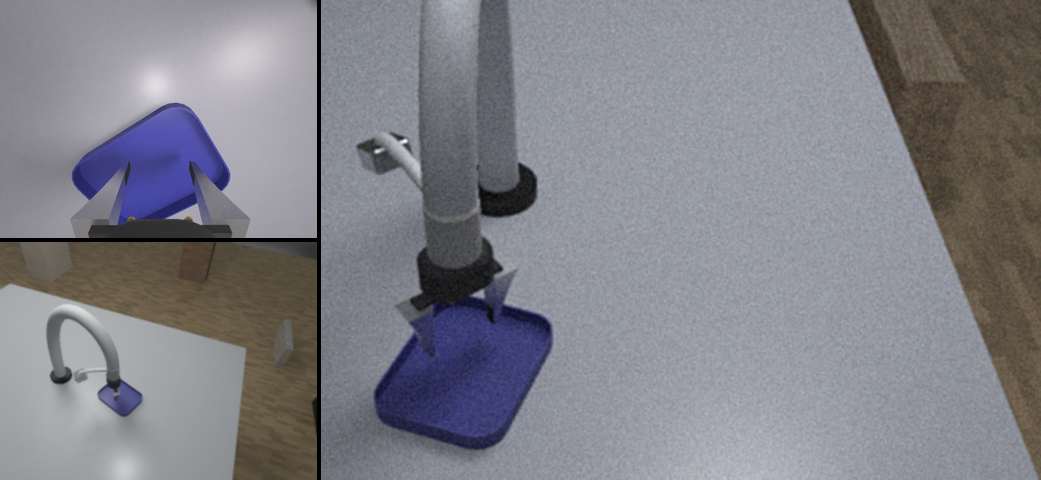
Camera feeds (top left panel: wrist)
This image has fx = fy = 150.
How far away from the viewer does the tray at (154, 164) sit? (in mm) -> Its depth is about 193 millimetres.
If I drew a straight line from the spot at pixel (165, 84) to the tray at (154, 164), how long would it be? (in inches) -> About 3.9 inches, straight-line.
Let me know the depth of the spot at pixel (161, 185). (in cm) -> It's roughly 20.4 centimetres from the lens.
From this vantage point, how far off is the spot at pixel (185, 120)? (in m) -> It's about 0.174 metres away.
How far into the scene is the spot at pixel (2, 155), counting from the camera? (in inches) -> 7.5 inches, roughly.
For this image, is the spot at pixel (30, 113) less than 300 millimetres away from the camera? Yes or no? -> Yes
